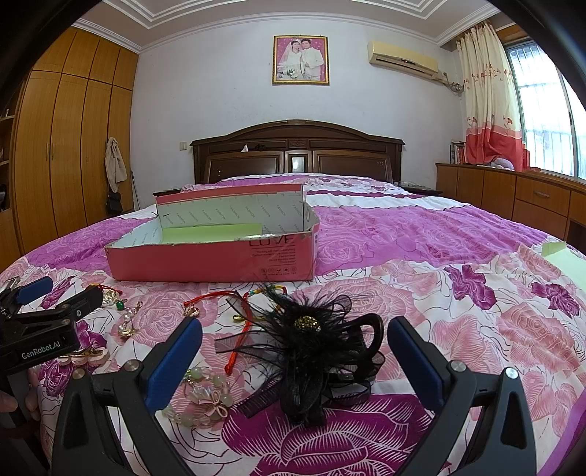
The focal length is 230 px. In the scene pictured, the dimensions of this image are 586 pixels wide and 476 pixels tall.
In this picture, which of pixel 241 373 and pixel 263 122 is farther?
pixel 263 122

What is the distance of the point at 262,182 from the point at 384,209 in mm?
1076

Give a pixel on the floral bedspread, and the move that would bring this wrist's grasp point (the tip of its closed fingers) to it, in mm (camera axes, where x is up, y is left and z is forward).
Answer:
(476, 330), offset (-21, -140, -6)

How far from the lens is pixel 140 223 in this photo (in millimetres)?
570

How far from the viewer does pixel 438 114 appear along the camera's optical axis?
1.742 m

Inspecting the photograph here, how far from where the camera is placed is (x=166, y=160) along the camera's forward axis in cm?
195.4

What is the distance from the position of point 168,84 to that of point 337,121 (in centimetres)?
187.9

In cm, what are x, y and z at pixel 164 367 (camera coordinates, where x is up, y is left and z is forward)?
(-4.1, 4.7, 6.5)

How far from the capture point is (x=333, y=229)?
0.386 meters

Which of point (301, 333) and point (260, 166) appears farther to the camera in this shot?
point (260, 166)

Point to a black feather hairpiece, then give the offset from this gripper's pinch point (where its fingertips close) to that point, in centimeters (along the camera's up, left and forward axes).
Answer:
(311, 348), offset (-1.2, -0.8, -2.0)

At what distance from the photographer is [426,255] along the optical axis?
11.41 inches

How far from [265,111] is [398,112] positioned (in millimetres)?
1339

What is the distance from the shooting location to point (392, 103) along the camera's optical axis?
174.8 cm

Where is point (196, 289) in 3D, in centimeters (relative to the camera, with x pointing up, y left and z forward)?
(-3.7, 10.4, 22.4)

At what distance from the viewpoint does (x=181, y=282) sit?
23.6 cm

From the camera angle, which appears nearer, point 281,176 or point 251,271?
point 251,271

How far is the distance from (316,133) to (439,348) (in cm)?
211.7

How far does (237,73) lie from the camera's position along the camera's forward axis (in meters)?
1.645
